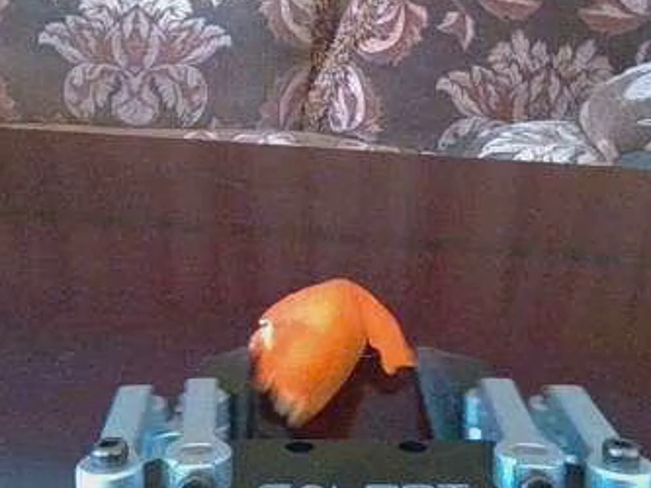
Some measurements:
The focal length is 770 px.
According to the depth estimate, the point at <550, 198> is 31 centimetres from the camera.
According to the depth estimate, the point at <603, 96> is 104 centimetres from the camera.
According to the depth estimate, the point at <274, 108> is 129 centimetres from the camera.
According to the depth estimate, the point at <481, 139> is 113 centimetres from the camera.
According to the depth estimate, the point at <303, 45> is 128 centimetres from the camera.
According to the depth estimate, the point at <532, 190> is 31 centimetres from the camera.
